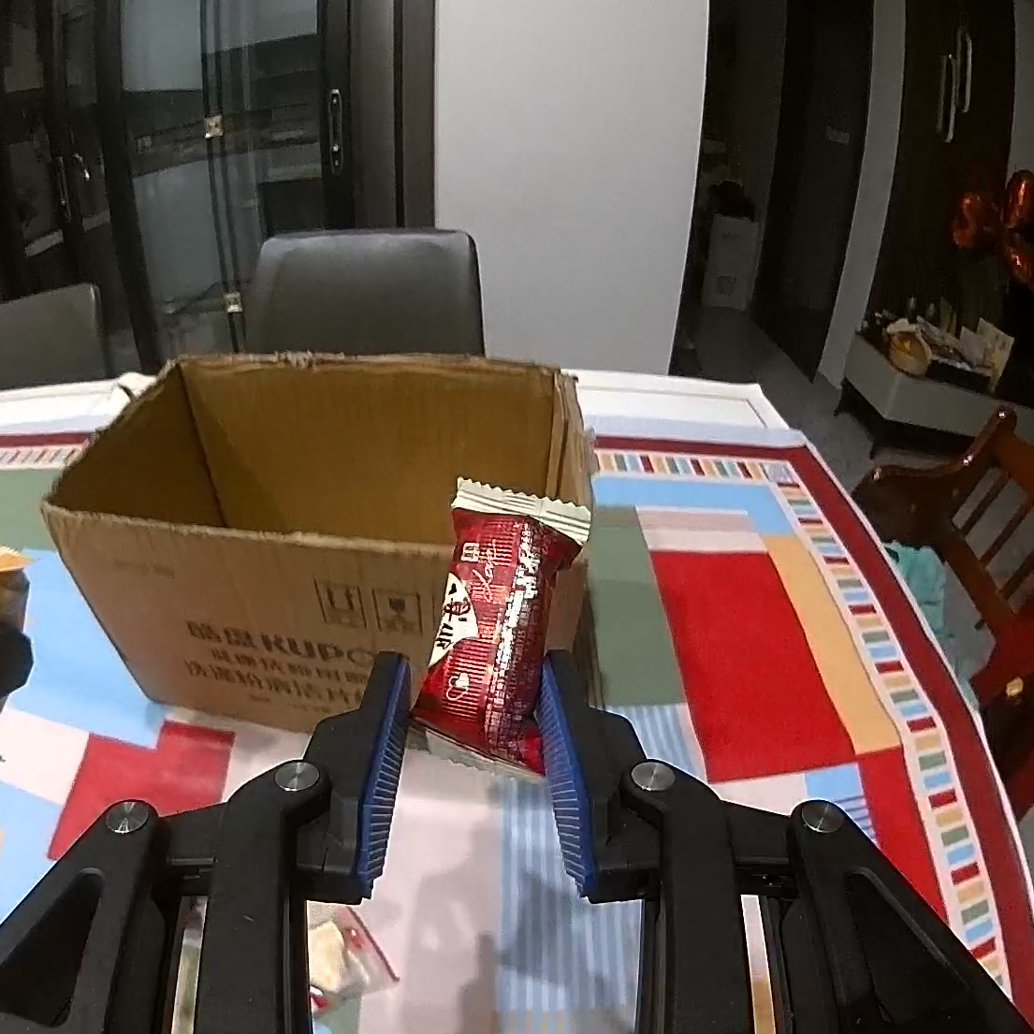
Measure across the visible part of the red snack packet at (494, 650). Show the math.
True size: about 5.5 cm
Endpoints: (475, 752), (525, 494)
Size in pixels = sqrt((525 - 475)^2 + (752 - 494)^2) = 263 px
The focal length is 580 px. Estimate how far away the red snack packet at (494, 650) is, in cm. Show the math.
Depth = focal length * true size / size in pixels = 580 * 5.5 / 263 = 12.1 cm
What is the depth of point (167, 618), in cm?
23.2
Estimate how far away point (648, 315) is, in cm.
132.2
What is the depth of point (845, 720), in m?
0.287
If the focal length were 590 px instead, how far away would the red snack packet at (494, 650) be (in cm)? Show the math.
Depth = focal length * true size / size in pixels = 590 * 5.5 / 263 = 12.3 cm
